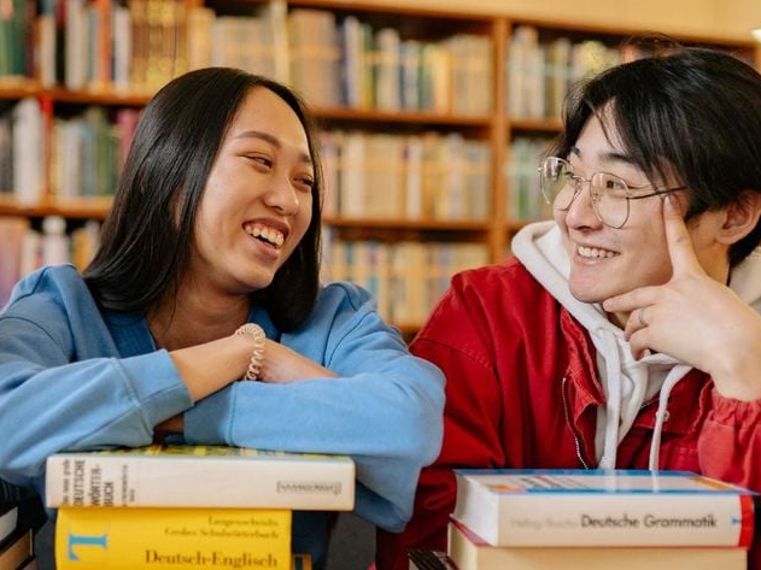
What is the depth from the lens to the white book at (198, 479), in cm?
89.3
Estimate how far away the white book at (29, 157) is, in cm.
339.6
